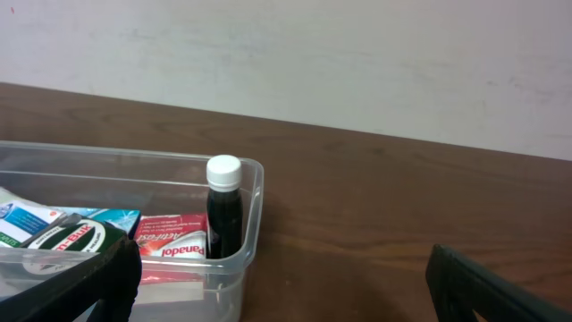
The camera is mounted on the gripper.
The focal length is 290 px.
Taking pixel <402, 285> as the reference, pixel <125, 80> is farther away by 34.7 cm.
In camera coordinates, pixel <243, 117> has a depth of 62.0 cm.
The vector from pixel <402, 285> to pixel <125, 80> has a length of 65.5 cm.
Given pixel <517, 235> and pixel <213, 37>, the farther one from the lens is pixel <213, 37>.
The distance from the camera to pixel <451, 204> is 41.1 cm.
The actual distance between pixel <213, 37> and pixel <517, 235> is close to 57.8 cm.
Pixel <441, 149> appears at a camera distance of 56.1 cm.
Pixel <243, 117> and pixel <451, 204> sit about 41.6 cm from each other.
